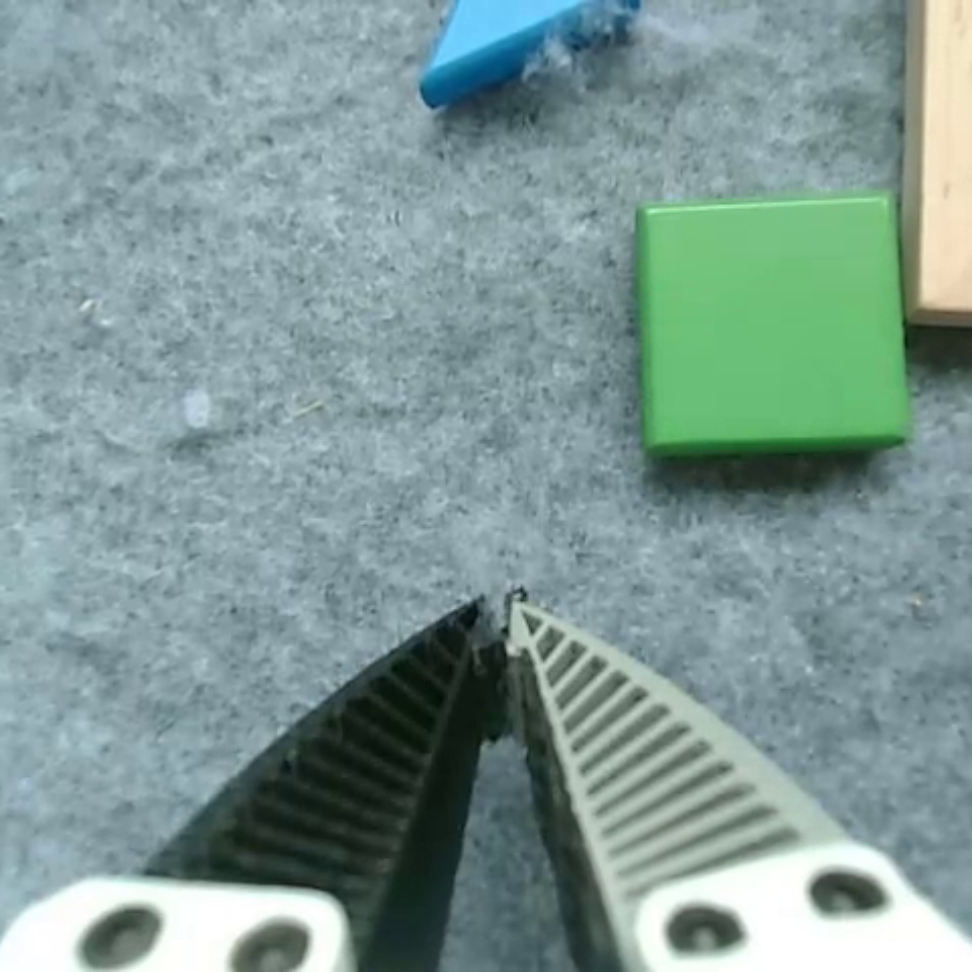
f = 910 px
For the green wooden square, the width is 1.4 in.
The estimated distance from the grey carpeted desk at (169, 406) to the green wooden square at (774, 320) is 3.6 in.
The grey carpeted desk lies at roughly 5.5 in from the camera.
In this image, the depth of the green wooden square is roughly 4.9 in.
